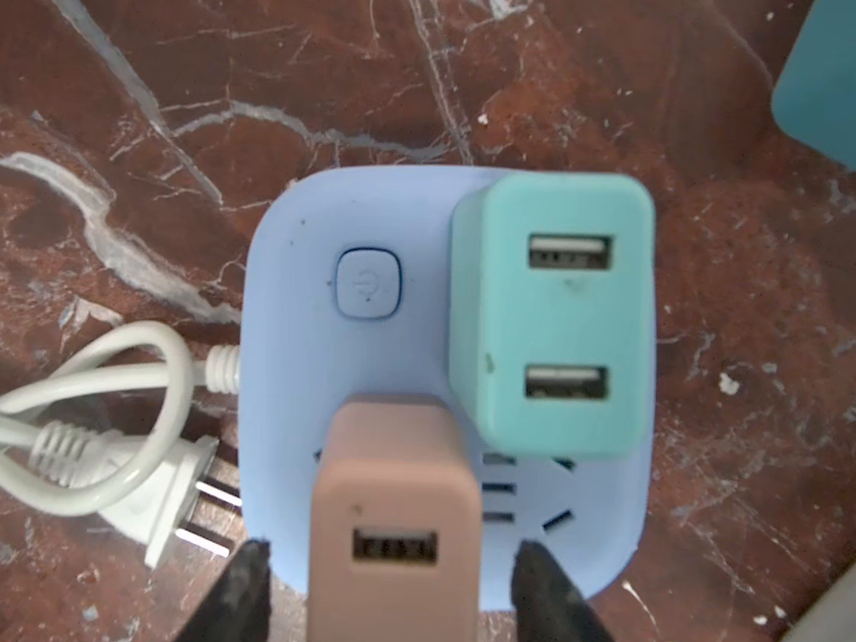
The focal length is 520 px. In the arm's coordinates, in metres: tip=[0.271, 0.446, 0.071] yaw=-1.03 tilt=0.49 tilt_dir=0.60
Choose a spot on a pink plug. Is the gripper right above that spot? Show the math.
Pink plug: at (397, 523)
Going straight down, the gripper lands at: (378, 566)
Gap right in the image ≈ 0.003 m
Gap up in the image ≈ 0.015 m
Image right, in the arm's axes = (cos(yaw), sin(yaw)) = (cos(-1.03), sin(-1.03)) = (0.515, -0.857)
Image up, in the arm's axes = (-sin(yaw), cos(yaw)) = (0.857, 0.515)
Move = gap right * image right + gap up * image up = 0.003 * (0.515, -0.857) + 0.015 * (0.857, 0.515) = (0.014, 0.005) m
New position = tip + move = (0.271, 0.446) + (0.014, 0.005) = (0.285, 0.451) m
Length of the move = sqrt(0.014^2 + 0.005^2) = 0.015 m
Lined up (within 0.02 m)? 0.015 < 0.02, so yes
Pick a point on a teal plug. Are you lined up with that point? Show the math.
Teal plug: at (553, 315)
Going straight down, the gripper lands at: (378, 566)
Gap right in the image ≈ 0.026 m
Gap up in the image ≈ 0.043 m
Image right, in the arm's axes = (cos(yaw), sin(yaw)) = (cos(-1.03), sin(-1.03)) = (0.515, -0.857)
Image up, in the arm's axes = (-sin(yaw), cos(yaw)) = (0.857, 0.515)
Move = gap right * image right + gap up * image up = 0.026 * (0.515, -0.857) + 0.043 * (0.857, 0.515) = (0.050, 0.000) m
New position = tip + move = (0.271, 0.446) + (0.050, 0.000) = (0.321, 0.446) m
Length of the move = sqrt(0.050^2 + 0.000^2) = 0.050 m
Lined up (within 0.02 m)? 0.050 >= 0.02, so no
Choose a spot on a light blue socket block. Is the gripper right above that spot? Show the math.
Light blue socket block: at (289, 412)
Going straight down, the gripper lands at: (378, 566)
Gap right in the image ≈ -0.022 m
Gap up in the image ≈ 0.019 m
Image right, in the arm's axes = (cos(yaw), sin(yaw)) = (cos(-1.03), sin(-1.03)) = (0.515, -0.857)
Image up, in the arm's axes = (-sin(yaw), cos(yaw)) = (0.857, 0.515)
Move = gap right * image right + gap up * image up = -0.022 * (0.515, -0.857) + 0.019 * (0.857, 0.515) = (0.005, 0.029) m
New position = tip + move = (0.271, 0.446) + (0.005, 0.029) = (0.276, 0.475) m
Length of the move = sqrt(0.005^2 + 0.029^2) = 0.029 m
Lined up (within 0.02 m)? 0.029 >= 0.02, so no
